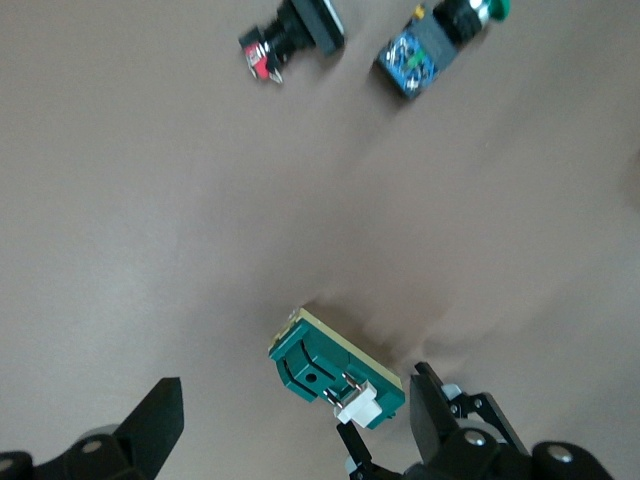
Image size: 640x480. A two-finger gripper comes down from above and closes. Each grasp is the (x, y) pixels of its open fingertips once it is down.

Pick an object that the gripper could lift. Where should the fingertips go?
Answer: [[324, 406], [365, 338]]

